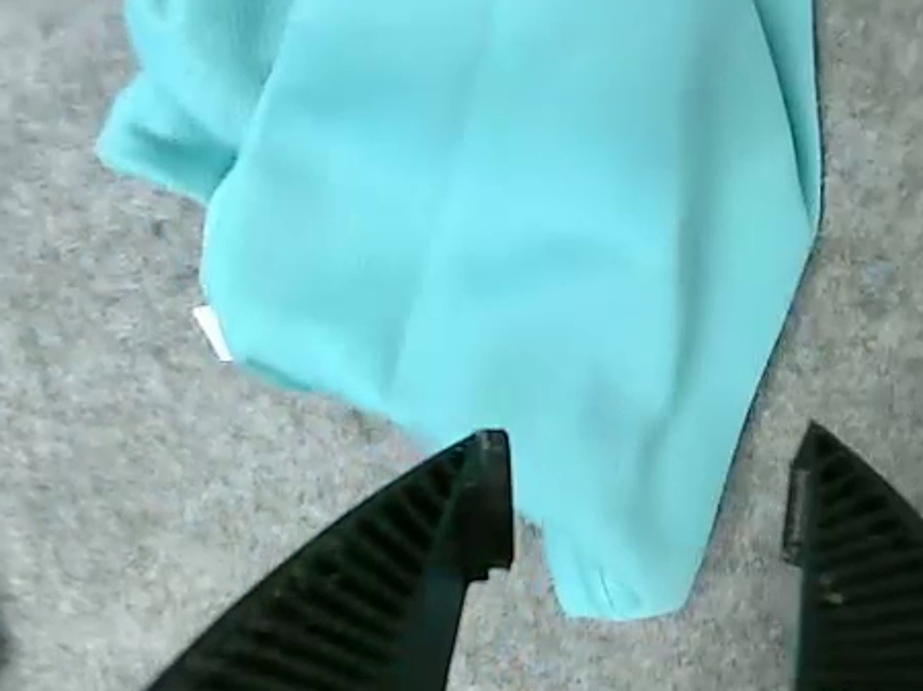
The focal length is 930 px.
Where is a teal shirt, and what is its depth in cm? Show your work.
Position in the image: (495, 195)
Opposite edges: (204, 223), (817, 223)
Size in the image = 817 − 204 = 613 px
True size ≈ 15.4 cm
Depth = focal length × true size ÷ size in the image = 930 × 15.4 ÷ 613 = 23.4 cm
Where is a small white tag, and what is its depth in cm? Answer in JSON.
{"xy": [212, 333], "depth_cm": 24.2}
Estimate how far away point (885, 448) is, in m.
0.248
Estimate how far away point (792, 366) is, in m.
0.242
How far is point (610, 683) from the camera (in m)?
0.266
